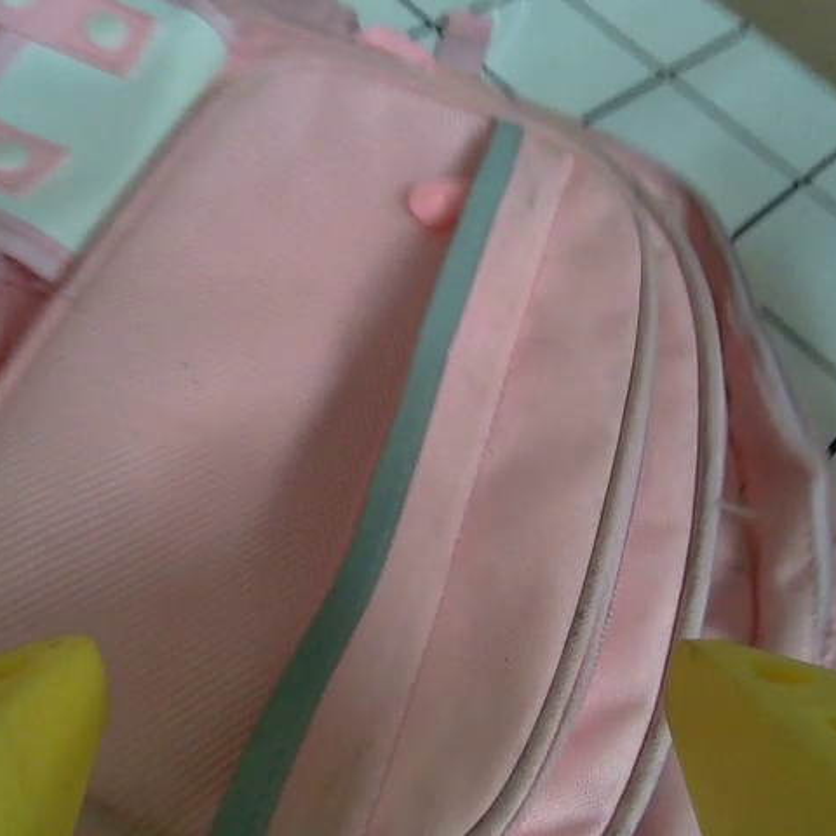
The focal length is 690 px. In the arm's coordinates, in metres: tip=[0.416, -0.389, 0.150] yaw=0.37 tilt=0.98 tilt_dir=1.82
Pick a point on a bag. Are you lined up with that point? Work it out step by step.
Bag: at (171, 401)
Spot straight below the gripper: (342, 712)
Error right in the picture: about -0.041 m
Error up in the picture: about 0.065 m
Picture right, in the arm's axes = (cos(yaw), sin(yaw)) = (cos(0.37), sin(0.37)) = (0.932, 0.362)
Picture up, in the arm's axes = (-sin(yaw), cos(yaw)) = (-0.362, 0.932)
Move = error right * picture right + error up * picture up = -0.041 * (0.932, 0.362) + 0.065 * (-0.362, 0.932) = (-0.062, 0.046) m
New position = tip + move = (0.416, -0.389) + (-0.062, 0.046) = (0.354, -0.343) m
Length of the move = sqrt((-0.062)^2 + 0.046^2) = 0.077 m
Lined up (within 0.02 m)? 0.077 >= 0.02, so no
